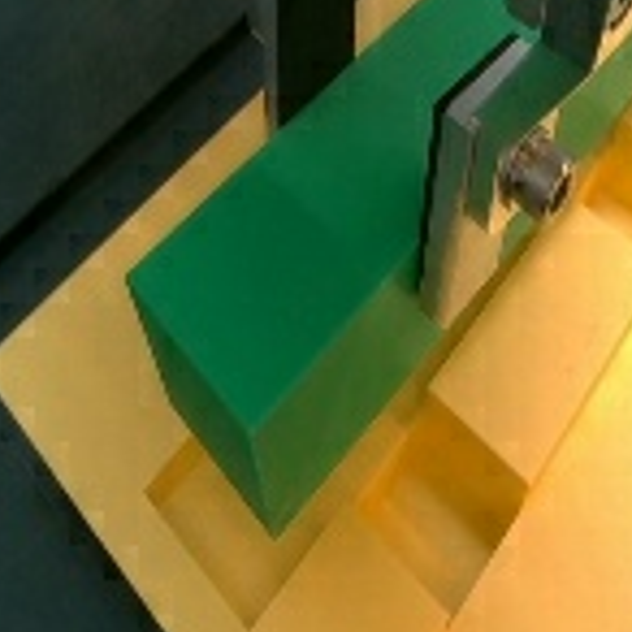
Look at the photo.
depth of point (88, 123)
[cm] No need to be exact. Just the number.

29

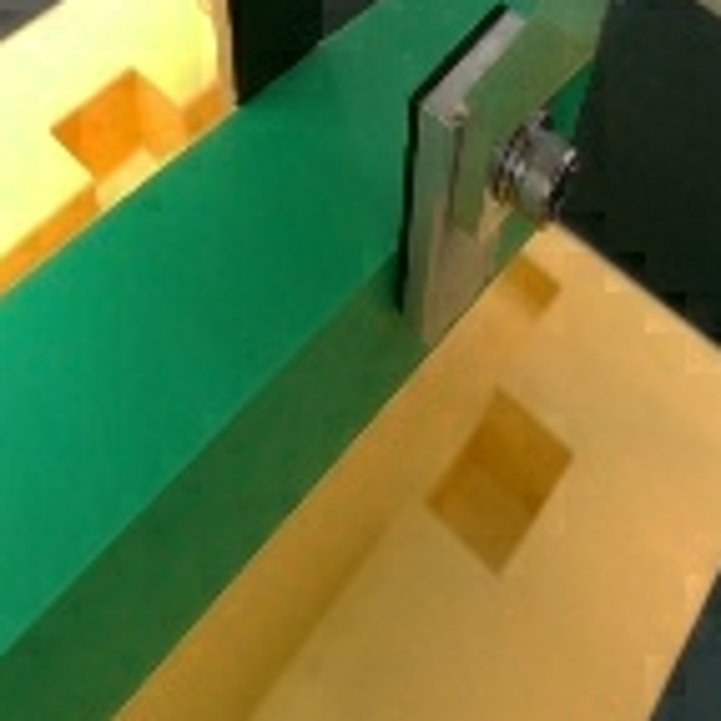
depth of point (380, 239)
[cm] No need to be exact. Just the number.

13

